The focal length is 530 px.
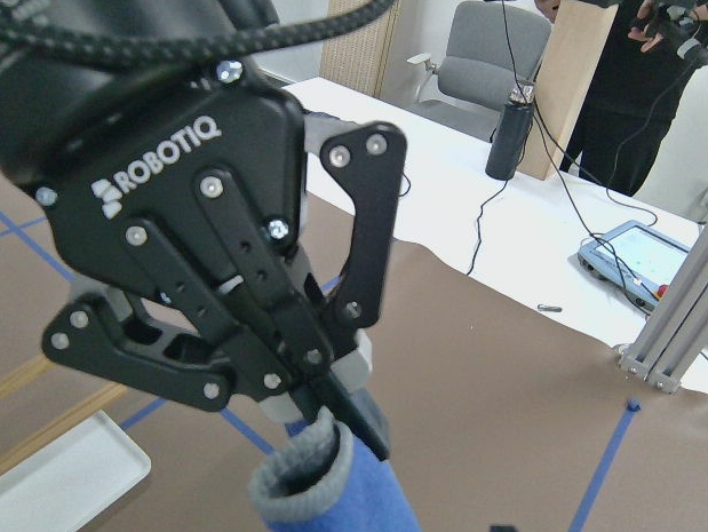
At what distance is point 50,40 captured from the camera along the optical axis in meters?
0.12

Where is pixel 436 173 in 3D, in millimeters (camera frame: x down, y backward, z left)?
(-215, -1224, -191)

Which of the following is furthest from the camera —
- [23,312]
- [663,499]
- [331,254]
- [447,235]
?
[447,235]

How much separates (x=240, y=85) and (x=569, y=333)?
671mm

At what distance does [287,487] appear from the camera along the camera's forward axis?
144 millimetres

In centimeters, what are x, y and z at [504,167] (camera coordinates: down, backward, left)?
(-23.0, -123.2, -35.3)

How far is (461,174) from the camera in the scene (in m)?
1.23

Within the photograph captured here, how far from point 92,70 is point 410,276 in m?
0.67

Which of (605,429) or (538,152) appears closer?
(605,429)

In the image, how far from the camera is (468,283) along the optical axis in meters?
0.78

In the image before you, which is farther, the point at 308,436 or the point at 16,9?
the point at 308,436

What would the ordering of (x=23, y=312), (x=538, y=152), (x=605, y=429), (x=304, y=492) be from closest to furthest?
(x=304, y=492) → (x=605, y=429) → (x=23, y=312) → (x=538, y=152)

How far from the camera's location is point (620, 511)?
513mm

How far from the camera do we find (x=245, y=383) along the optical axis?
0.16 meters

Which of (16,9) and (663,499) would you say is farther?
(663,499)

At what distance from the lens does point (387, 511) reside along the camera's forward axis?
156mm

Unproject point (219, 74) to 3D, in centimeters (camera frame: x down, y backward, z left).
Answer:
(-4.8, -13.3, 3.4)

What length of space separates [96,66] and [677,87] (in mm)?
1528

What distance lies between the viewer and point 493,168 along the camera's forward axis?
1.25 meters

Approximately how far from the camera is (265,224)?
14.5cm

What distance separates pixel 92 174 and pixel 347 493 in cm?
10.9

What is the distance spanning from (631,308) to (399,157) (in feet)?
2.98

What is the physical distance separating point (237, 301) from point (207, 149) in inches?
1.71
